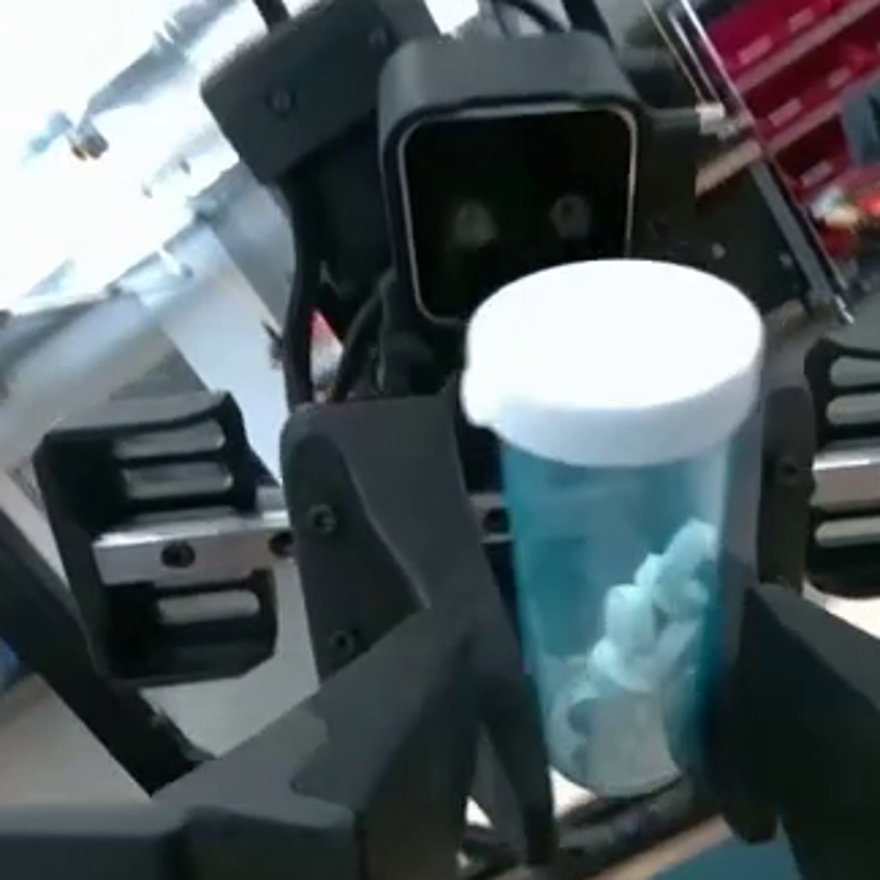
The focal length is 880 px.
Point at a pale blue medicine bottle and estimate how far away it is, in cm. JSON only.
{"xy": [615, 343], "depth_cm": 8.1}
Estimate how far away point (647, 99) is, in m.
0.158
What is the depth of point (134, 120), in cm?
395.0
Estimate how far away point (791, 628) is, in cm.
9.2
